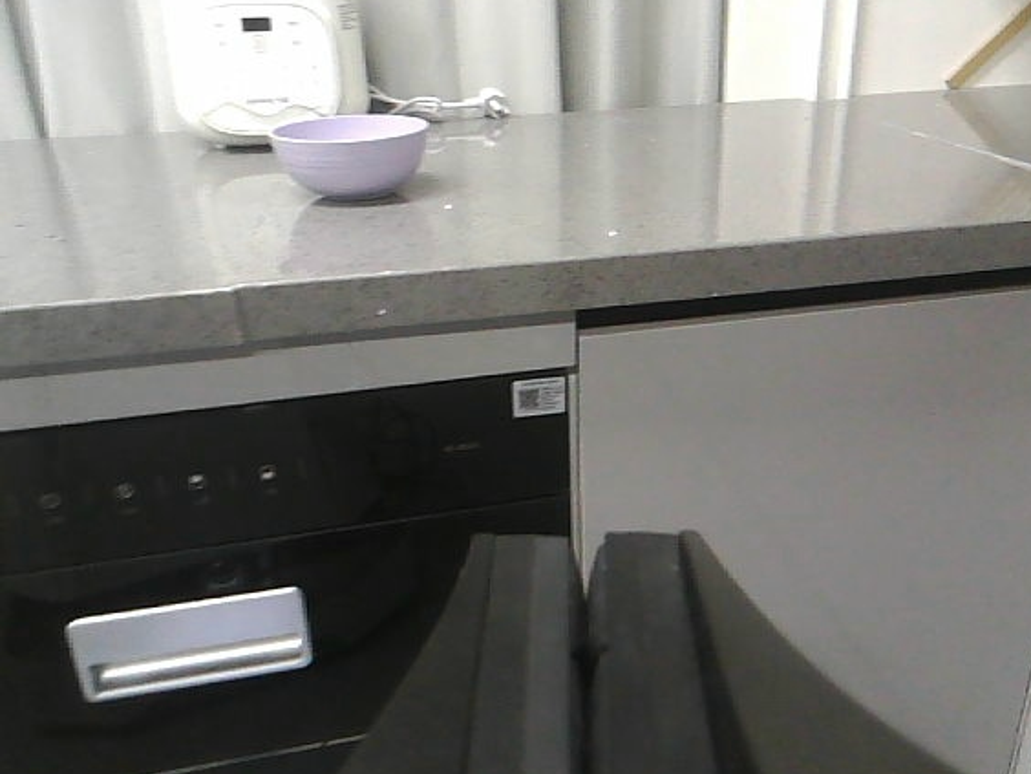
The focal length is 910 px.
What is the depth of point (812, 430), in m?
0.742
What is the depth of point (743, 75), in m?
1.261
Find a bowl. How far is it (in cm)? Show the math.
Location: (362, 154)
Opposite edges: (279, 160), (422, 154)
Apparent span = sqrt((422 - 279)^2 + (160 - 154)^2) = 143 px
True span ≈ 11.6 cm
Depth = focal length * true span / apparent span = 910 * 11.6 / 143 = 73.8 cm
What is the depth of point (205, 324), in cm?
59.4
